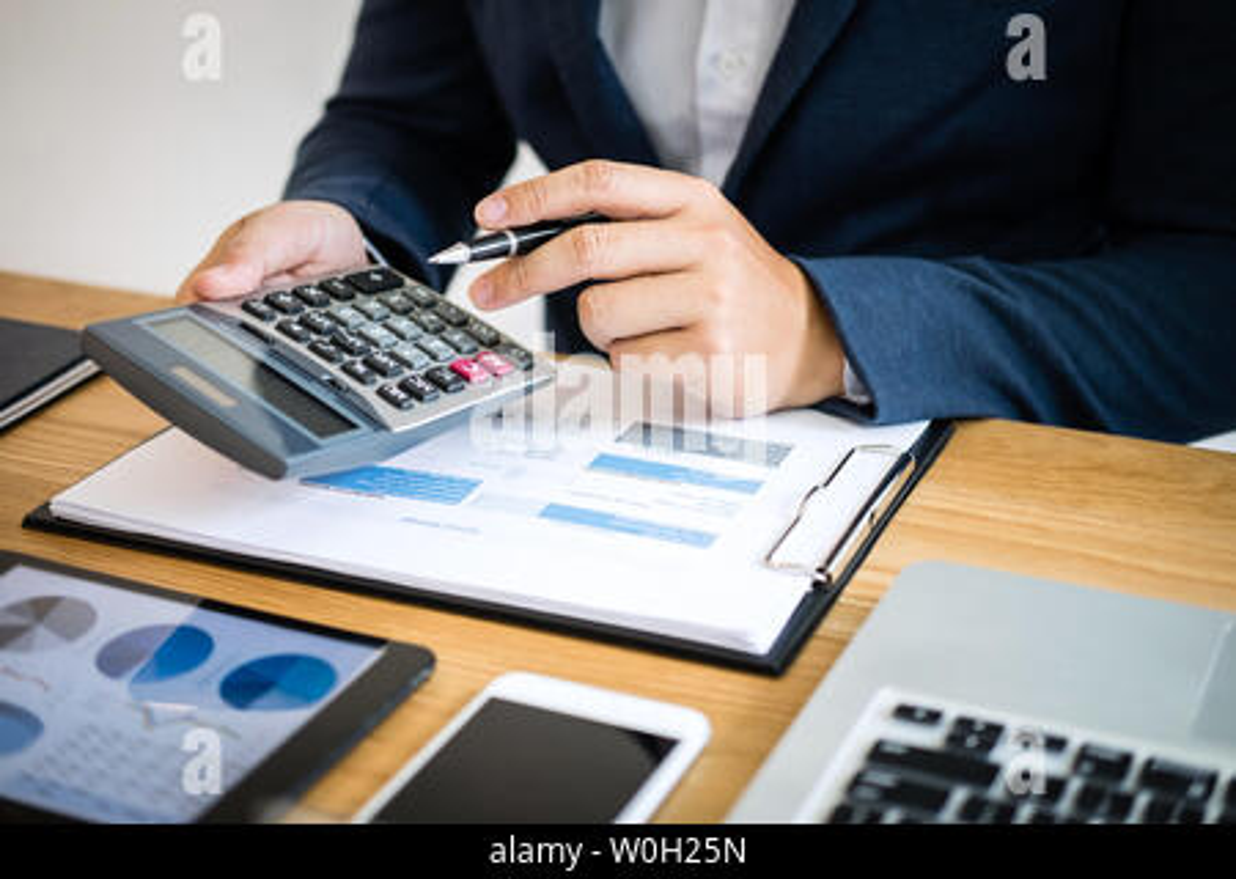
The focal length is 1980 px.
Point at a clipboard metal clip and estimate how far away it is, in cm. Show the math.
Pixel: (841, 515)
Endpoints: (789, 572), (899, 449)
Size in the image = √((899 - 789)² + (572 - 449)²) = 165 px
True size ≈ 5.5 cm
Distance = focal length · true size / size in the image = 1980 · 5.5 / 165 = 66.0 cm
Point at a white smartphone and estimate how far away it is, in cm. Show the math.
Pixel: (545, 759)
Endpoints: (352, 819), (710, 732)
Size in the image = √((710 - 352)² + (819 - 732)²) = 368 px
True size ≈ 10.2 cm
Distance = focal length · true size / size in the image = 1980 · 10.2 / 368 = 54.9 cm
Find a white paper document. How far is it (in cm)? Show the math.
Pixel: (523, 512)
Endpoints: (53, 504), (910, 446)
Size in the image = √((910 - 53)² + (504 - 446)²) = 859 px
True size ≈ 28.8 cm
Distance = focal length · true size / size in the image = 1980 · 28.8 / 859 = 66.4 cm
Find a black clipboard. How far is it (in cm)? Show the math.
Pixel: (624, 635)
Endpoints: (23, 520), (872, 545)
Size in the image = √((872 - 23)² + (545 - 520)²) = 849 px
True size ≈ 27.6 cm
Distance = focal length · true size / size in the image = 1980 · 27.6 / 849 = 64.4 cm
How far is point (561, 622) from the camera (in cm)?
60.8
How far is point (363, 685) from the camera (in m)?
0.577
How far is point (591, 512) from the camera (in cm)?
66.1
